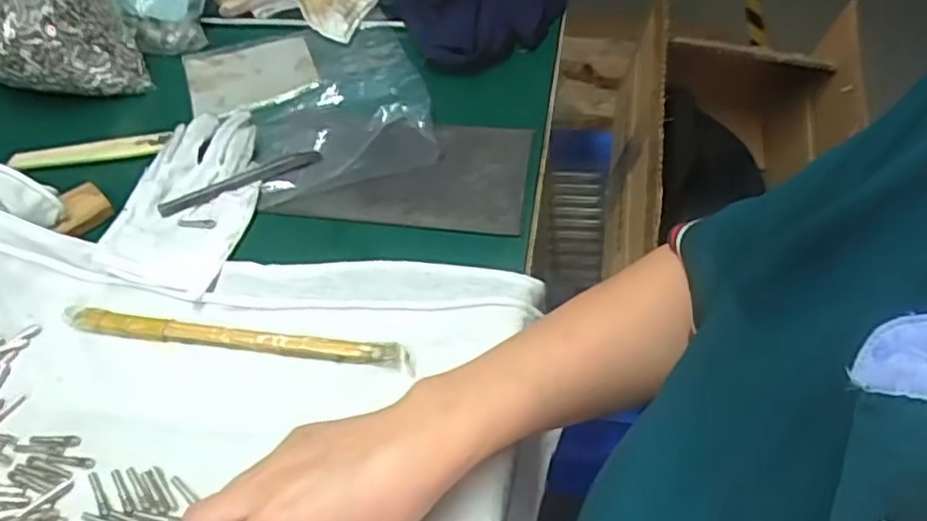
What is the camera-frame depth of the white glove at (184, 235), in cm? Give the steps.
Edge pixels: (249, 113), (137, 282)
True size parallel to the image plane: about 15.1 cm
Size in the image = sqrt((249 - 137)^2 + (282 - 113)^2) = 203 px
Focal length: about 660 px
Depth = focal length * true size / size in the image = 660 * 15.1 / 203 = 49.1 cm
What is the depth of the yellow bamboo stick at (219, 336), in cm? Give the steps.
Edge pixels: (66, 315), (412, 360)
True size parallel to the image plane: about 22.2 cm
Size in the image = sqrt((412 - 66)^2 + (360 - 315)^2) = 349 px
Depth = focal length * true size / size in the image = 660 * 22.2 / 349 = 42.0 cm
